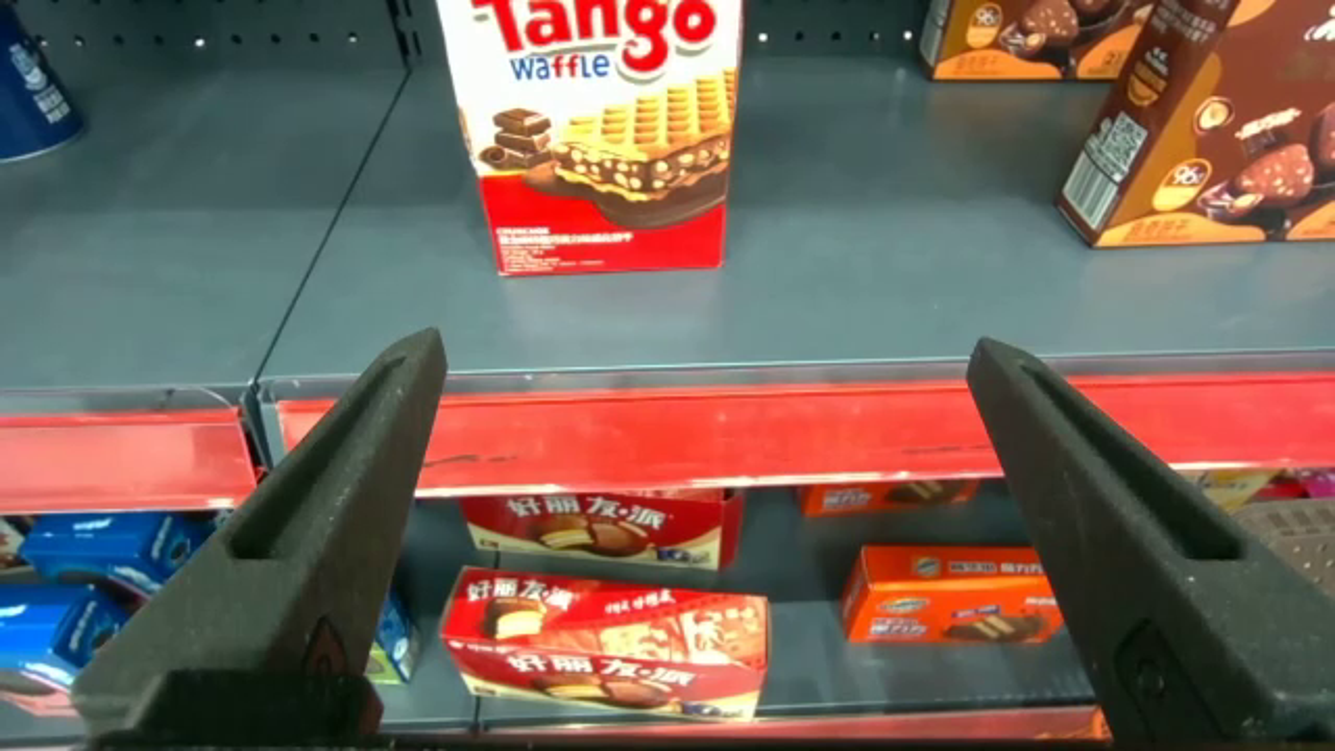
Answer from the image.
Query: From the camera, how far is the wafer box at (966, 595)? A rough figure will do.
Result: 53 cm
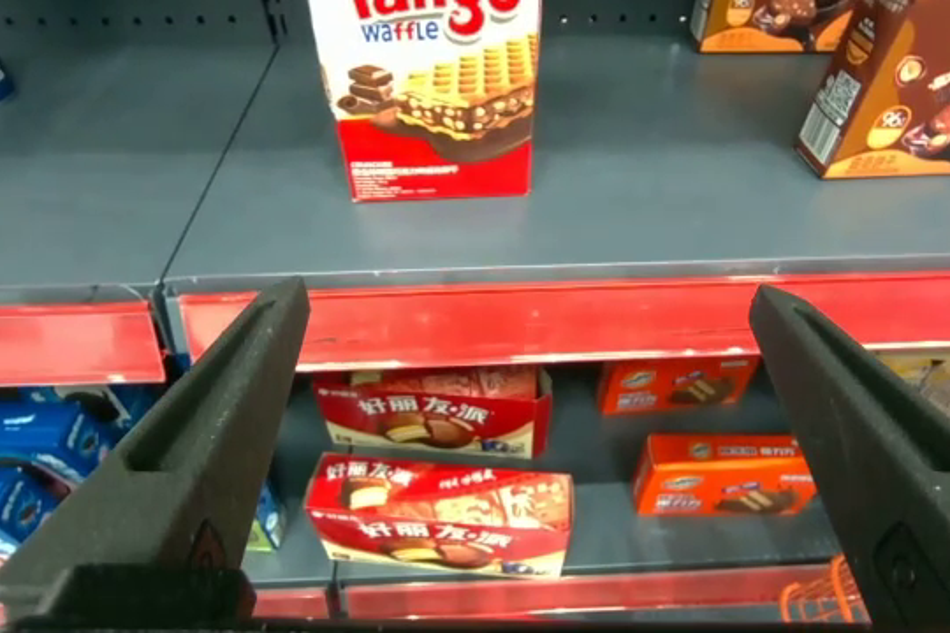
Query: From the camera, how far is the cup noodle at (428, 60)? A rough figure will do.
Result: 24 cm
